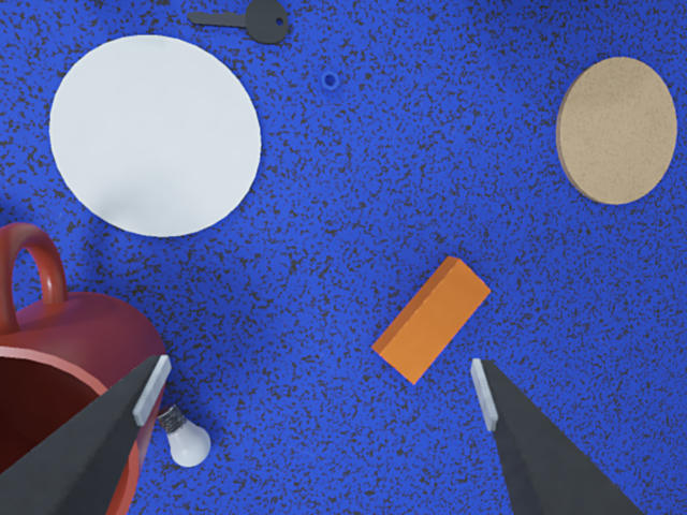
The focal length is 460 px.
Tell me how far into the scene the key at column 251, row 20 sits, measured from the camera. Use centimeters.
About 23.9 cm

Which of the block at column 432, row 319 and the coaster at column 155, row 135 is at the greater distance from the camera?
The block

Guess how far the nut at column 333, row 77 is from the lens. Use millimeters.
About 254 mm

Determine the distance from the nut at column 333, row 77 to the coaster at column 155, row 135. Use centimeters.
About 9.9 cm

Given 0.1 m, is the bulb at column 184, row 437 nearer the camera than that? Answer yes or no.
No

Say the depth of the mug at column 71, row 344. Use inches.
About 6.3 in

